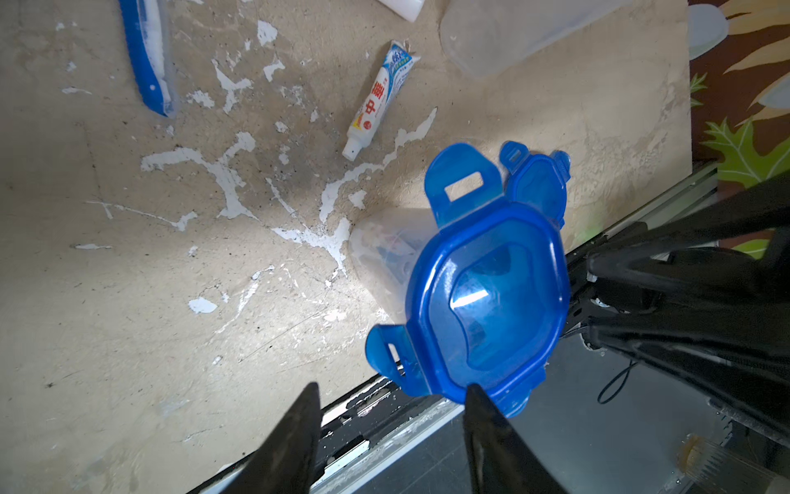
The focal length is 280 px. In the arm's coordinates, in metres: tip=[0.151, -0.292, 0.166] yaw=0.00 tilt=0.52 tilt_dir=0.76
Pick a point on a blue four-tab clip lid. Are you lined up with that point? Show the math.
Blue four-tab clip lid: at (491, 290)
Where the gripper would land: (374, 370)
Error right in the picture: about 0.048 m
Error up in the picture: about 0.029 m
Picture right, in the arm's axes = (cos(yaw), sin(yaw)) = (cos(0.00), sin(0.00)) = (1.000, 0.000)
Picture up, in the arm's axes = (-sin(yaw), cos(yaw)) = (0.000, 1.000)
Move = error right * picture right + error up * picture up = 0.048 * (1.000, 0.000) + 0.029 * (0.000, 1.000) = (0.048, 0.029) m
Goal = tip + move = (0.151, -0.292) + (0.048, 0.029) = (0.199, -0.263) m
Length of the move = sqrt(0.048^2 + 0.029^2) = 0.056 m
Lined up (within 0.02 m)? 0.056 >= 0.02, so no
